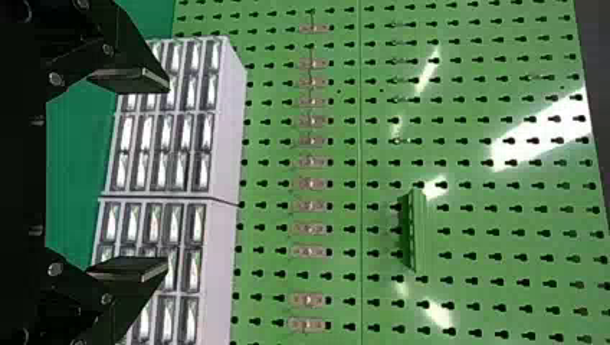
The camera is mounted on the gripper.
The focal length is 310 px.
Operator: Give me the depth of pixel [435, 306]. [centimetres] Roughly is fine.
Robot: 63 centimetres from the camera.
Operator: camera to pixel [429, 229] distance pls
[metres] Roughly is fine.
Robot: Somewhere near 0.66 metres.
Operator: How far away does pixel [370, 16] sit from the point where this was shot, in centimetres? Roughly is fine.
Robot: It's about 77 centimetres away.
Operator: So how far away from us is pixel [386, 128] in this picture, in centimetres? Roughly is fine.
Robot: Approximately 71 centimetres.
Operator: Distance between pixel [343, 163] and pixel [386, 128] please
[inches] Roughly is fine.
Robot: It comes to 5 inches.
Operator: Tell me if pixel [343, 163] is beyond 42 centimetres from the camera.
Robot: yes
